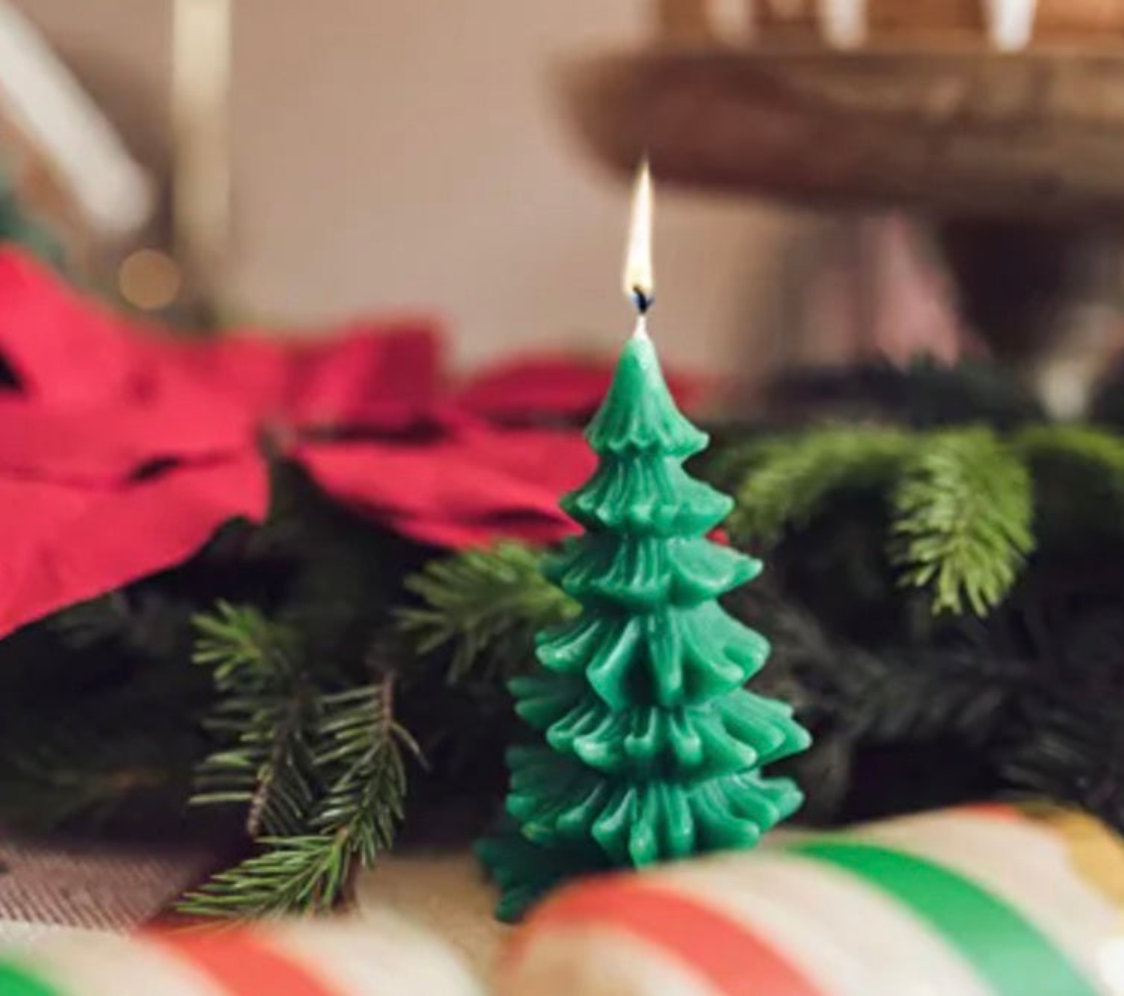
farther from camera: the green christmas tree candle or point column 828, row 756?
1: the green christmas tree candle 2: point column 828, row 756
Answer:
2: point column 828, row 756
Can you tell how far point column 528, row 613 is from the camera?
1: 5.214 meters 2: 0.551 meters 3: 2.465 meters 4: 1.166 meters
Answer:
2: 0.551 meters
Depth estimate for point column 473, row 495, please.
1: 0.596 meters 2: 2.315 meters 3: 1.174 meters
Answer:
1: 0.596 meters
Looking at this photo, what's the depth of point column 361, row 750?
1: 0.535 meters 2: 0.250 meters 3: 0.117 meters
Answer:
1: 0.535 meters
